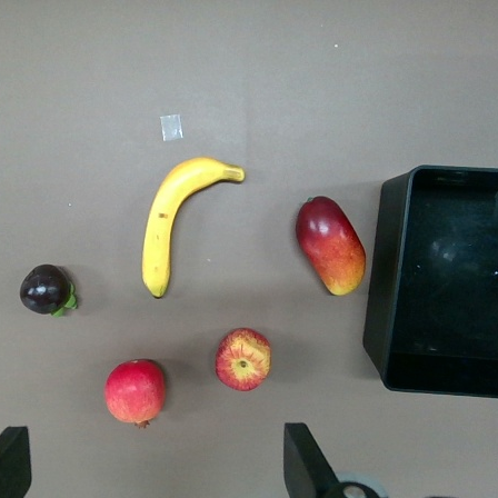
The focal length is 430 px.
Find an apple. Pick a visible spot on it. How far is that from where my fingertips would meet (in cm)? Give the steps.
Where the fingertips would meet: pixel (159, 434), depth ~ 16.4 cm
Apple: pixel (245, 358), depth ~ 50.7 cm
Forward = object depth - fingertip depth = 50.7 - 16.4 = 34.3 cm
Right of the fingertips ~ 7.9 cm
Down from the fingertips ~ 4.0 cm
Straight-line distance = sqrt(forward**2 + right**2 + down**2) = sqrt(34.3**2 + 7.9**2 + 4.0**2) = 35.4 cm
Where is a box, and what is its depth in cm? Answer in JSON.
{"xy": [390, 278], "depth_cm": 46.5}
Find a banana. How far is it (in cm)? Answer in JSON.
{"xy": [167, 217], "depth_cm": 51.4}
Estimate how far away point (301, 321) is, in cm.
56.0
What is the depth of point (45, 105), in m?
0.54
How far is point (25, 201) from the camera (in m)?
0.56
